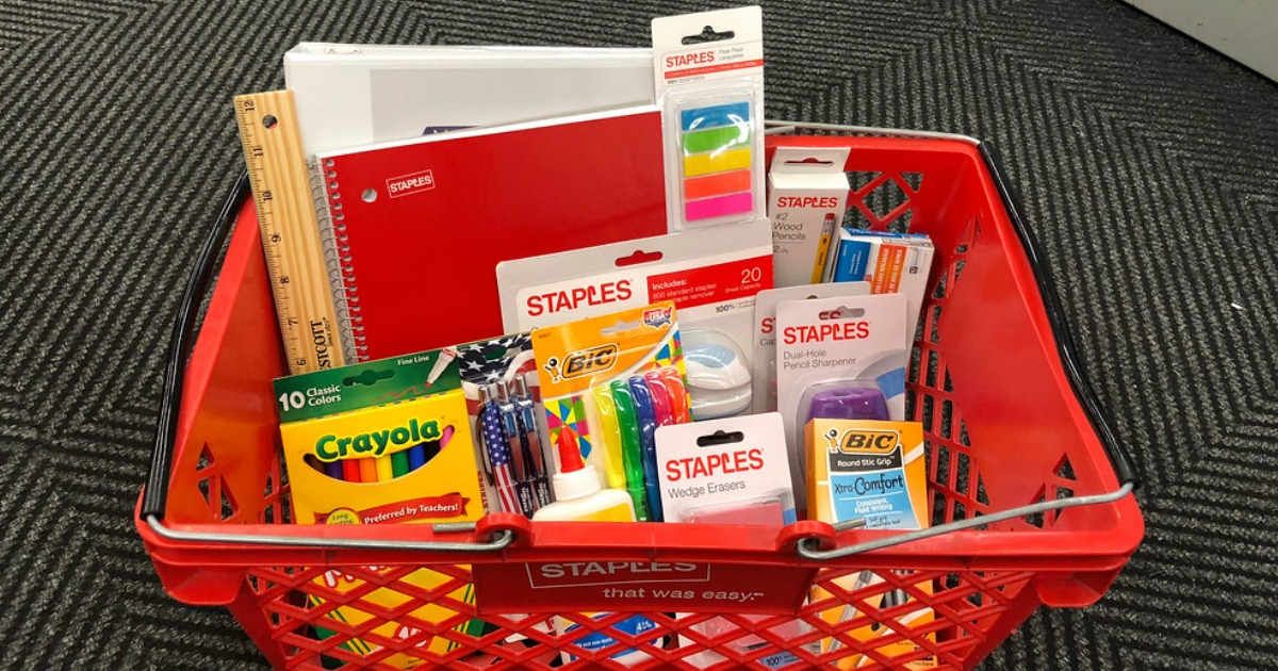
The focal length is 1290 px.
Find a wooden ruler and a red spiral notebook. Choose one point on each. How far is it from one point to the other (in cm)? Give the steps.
Wooden ruler: pixel (289, 229), depth ≈ 77.9 cm
Red spiral notebook: pixel (478, 218), depth ≈ 80.8 cm
Offset across the image ≈ 11.1 cm
Depth offset = 80.8 − 77.9 = 2.9 cm
Distance = √(offset across the image² + depth offset²) = √(11.1² + 2.9²) = 11.5 cm
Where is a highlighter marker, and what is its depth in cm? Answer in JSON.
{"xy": [646, 443], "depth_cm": 79.5}
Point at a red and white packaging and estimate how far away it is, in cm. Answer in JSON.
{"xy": [656, 277], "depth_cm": 83.2}
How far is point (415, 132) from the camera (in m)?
0.793
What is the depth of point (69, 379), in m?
1.083
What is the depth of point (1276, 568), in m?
0.998
